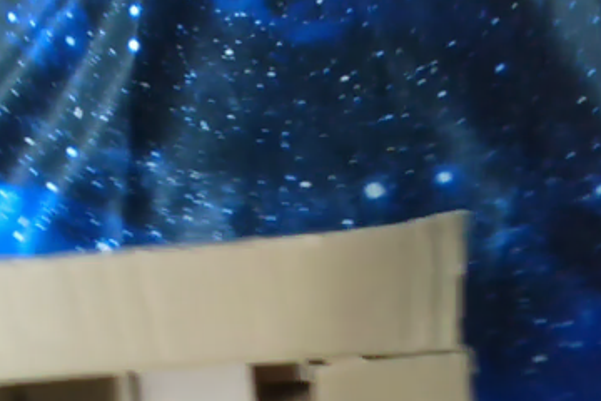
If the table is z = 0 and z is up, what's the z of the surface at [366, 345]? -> Around 144 millimeters.
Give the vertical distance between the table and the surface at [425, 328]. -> Around 145 millimeters.
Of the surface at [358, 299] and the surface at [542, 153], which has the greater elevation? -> The surface at [358, 299].
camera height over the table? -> Around 428 millimeters.
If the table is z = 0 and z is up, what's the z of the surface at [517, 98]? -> Around 0 millimeters.
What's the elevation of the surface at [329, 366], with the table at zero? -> Around 142 millimeters.
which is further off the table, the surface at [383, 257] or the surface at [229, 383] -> The surface at [383, 257].
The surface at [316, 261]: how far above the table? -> Around 159 millimeters.
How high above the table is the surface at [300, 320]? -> Around 150 millimeters.
